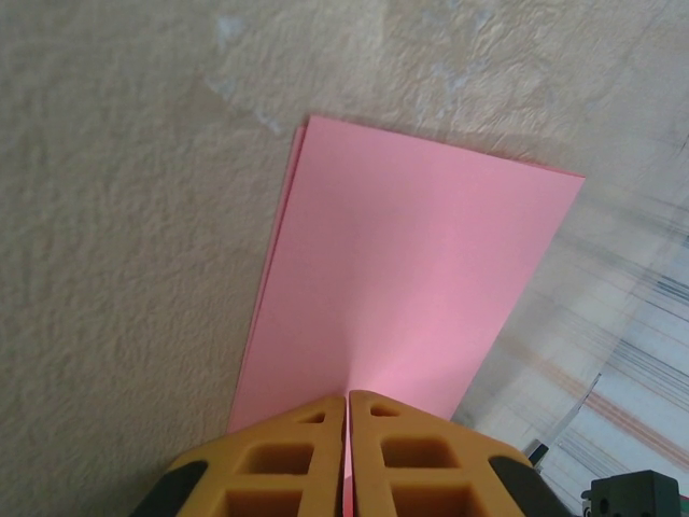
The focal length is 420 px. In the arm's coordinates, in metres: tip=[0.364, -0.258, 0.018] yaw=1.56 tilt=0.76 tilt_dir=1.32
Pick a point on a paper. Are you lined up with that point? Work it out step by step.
Paper: pixel (410, 245)
Going straight down, the gripper lands at: (340, 405)
Gap right in the picture: about 0.016 m
Gap up in the picture: about 0.038 m
Picture right, in the arm's axes = (cos(yaw), sin(yaw)) = (cos(1.56), sin(1.56)) = (0.011, 1.000)
Picture up, in the arm's axes = (-sin(yaw), cos(yaw)) = (-1.000, 0.011)
Move = gap right * picture right + gap up * picture up = 0.016 * (0.011, 1.000) + 0.038 * (-1.000, 0.011) = (-0.038, 0.016) m
Target = tip + move = (0.364, -0.258) + (-0.038, 0.016) = (0.326, -0.242) m
Distance to move = sqrt((-0.038)^2 + 0.016^2) = 0.041 m
Lined up (within 0.02 m)? 0.041 >= 0.02, so no
